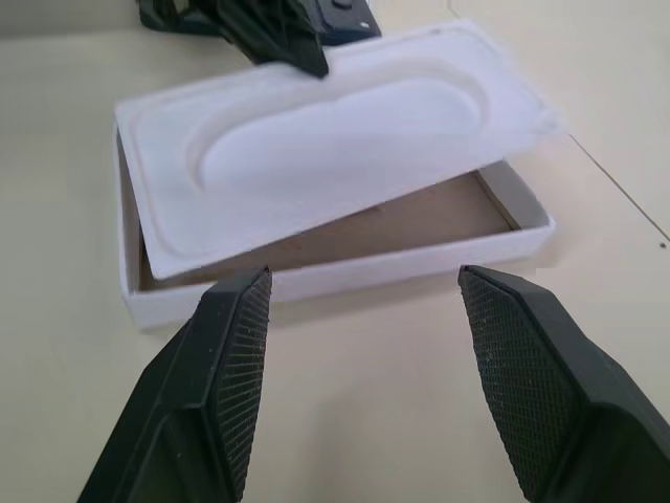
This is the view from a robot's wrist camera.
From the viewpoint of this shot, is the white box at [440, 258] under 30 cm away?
Yes
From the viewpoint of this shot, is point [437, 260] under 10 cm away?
No
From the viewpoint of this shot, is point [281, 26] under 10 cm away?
No
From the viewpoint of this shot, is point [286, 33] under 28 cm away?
Yes
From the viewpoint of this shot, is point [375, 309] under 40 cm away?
Yes
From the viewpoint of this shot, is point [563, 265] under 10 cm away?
No
